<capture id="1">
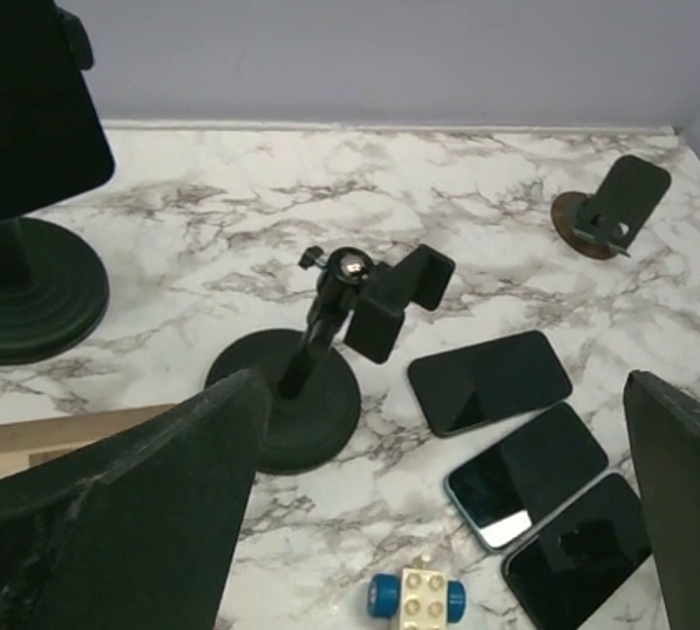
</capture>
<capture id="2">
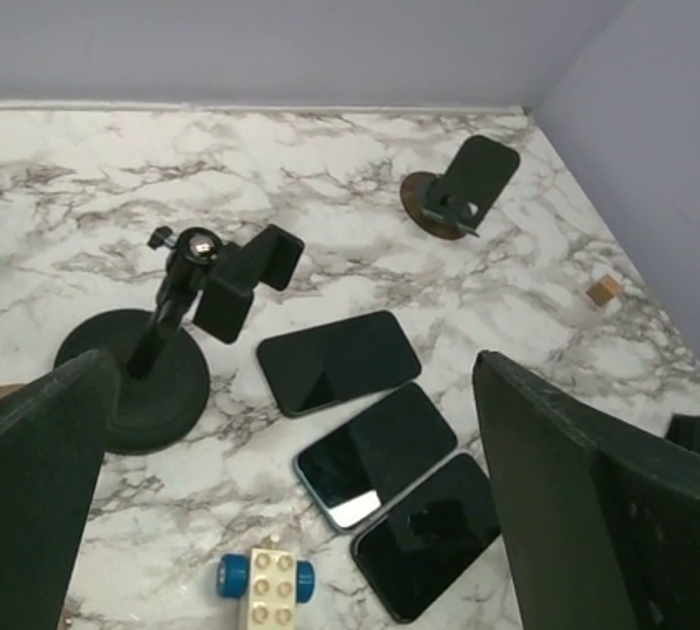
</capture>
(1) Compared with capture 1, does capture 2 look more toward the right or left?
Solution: Right.
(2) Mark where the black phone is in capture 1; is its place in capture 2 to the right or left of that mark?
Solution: Left.
